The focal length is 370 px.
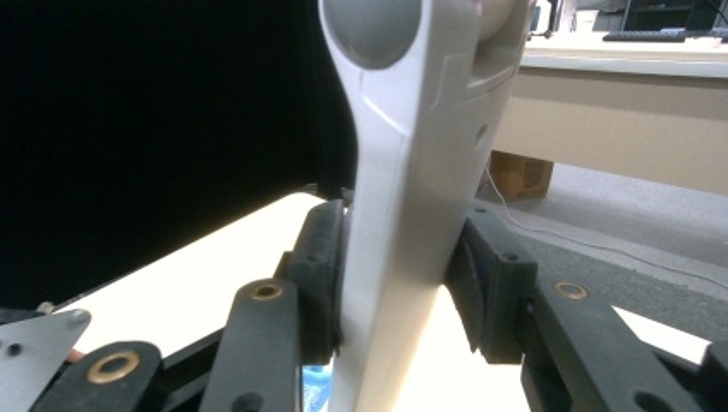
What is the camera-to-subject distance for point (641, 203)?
5.643ft

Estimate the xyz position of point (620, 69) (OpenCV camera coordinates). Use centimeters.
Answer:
(78.5, -41.7, 113.2)

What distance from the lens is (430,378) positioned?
32.2 centimetres

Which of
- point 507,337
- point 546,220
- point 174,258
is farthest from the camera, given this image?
point 546,220

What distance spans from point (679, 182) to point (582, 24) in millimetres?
685

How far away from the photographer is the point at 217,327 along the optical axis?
0.386 m

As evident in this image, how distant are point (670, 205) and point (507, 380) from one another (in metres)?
1.891

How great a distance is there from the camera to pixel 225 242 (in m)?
0.523

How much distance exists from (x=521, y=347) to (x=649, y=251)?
1720 millimetres

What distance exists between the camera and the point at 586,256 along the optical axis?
141.1 centimetres

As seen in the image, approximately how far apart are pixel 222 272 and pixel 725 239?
1.883 meters

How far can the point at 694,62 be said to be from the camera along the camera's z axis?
1029mm

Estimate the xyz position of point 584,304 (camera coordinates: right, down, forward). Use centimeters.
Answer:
(3.9, 1.7, 6.5)

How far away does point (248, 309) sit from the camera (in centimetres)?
6.4

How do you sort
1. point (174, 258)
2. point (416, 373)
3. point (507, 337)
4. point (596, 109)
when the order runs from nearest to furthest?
point (507, 337) → point (416, 373) → point (174, 258) → point (596, 109)

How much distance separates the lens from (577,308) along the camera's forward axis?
6.4 cm

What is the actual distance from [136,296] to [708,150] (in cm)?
149.5

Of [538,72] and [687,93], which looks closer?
[687,93]

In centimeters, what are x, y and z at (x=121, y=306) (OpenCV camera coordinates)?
(-27.6, 11.4, 42.2)

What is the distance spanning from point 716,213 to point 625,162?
0.748 m

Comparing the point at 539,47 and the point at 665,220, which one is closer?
the point at 539,47

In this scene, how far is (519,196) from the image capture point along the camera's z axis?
1775 mm

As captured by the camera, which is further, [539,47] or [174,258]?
[539,47]
